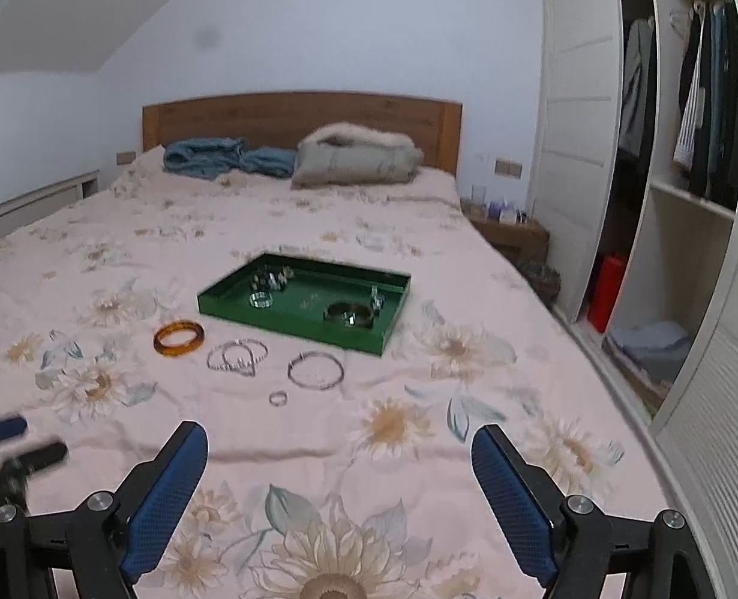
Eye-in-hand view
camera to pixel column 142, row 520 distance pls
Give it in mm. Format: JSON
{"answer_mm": 60}
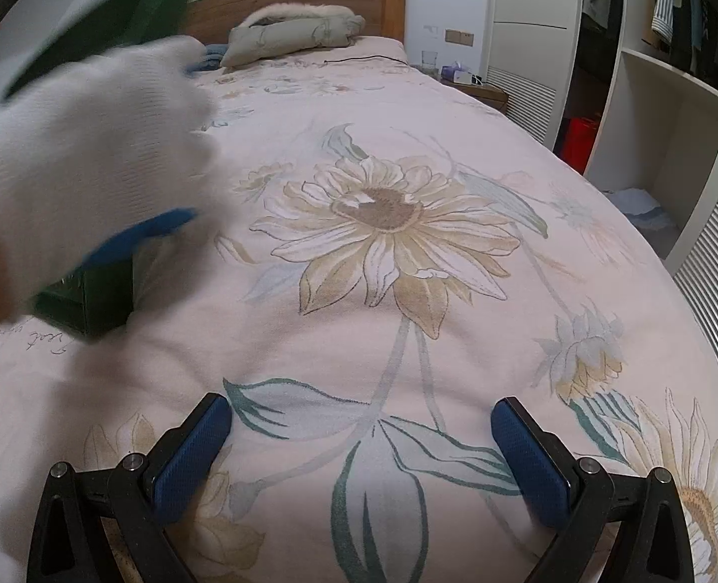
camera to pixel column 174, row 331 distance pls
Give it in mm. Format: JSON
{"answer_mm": 110}
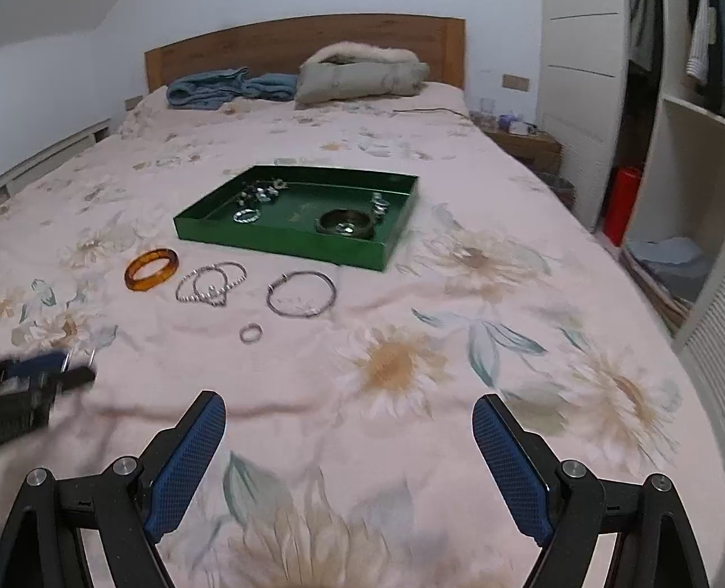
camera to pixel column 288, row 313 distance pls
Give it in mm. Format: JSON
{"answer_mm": 318}
